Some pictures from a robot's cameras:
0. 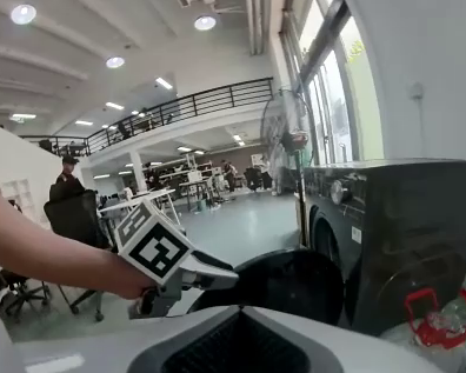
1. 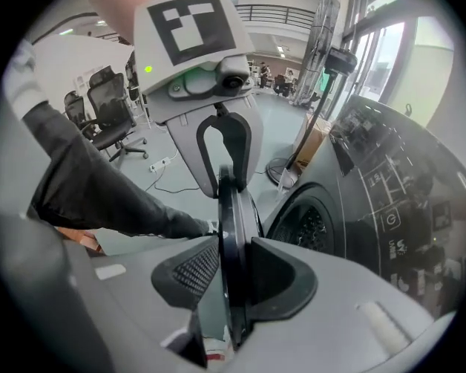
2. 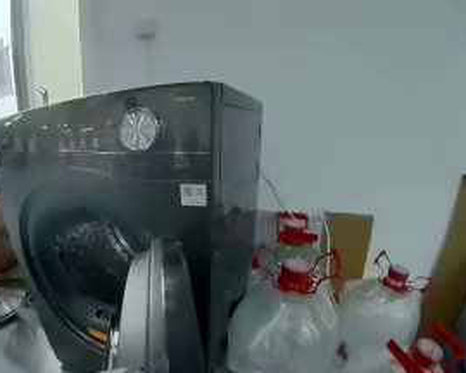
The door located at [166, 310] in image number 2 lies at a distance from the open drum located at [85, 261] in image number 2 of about 0.54 metres.
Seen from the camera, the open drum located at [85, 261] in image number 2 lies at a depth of 0.53 metres.
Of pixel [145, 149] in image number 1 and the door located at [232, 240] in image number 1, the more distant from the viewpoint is pixel [145, 149] in image number 1.
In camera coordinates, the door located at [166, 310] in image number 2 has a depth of 0.11 metres.
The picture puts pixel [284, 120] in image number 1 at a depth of 1.90 metres.
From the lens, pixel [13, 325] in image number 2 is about 0.76 metres away.
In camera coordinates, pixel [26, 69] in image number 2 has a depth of 1.56 metres.
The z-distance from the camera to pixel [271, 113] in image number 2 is 1.03 metres.
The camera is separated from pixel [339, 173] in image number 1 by 0.16 metres.
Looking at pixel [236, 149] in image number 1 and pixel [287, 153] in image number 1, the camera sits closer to pixel [236, 149] in image number 1.
